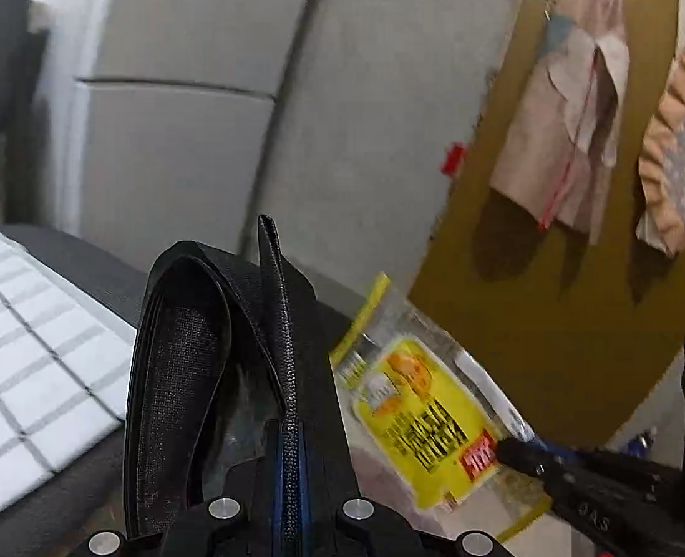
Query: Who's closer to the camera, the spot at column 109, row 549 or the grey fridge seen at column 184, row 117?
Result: the spot at column 109, row 549
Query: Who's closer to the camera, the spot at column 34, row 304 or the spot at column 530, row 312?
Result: the spot at column 34, row 304
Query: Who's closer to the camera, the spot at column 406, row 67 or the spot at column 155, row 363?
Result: the spot at column 155, row 363
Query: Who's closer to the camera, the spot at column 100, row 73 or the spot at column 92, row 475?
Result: the spot at column 92, row 475
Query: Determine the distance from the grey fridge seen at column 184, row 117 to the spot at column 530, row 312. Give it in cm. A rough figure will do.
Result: 85 cm
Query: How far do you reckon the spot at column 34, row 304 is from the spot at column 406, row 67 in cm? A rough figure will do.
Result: 88 cm
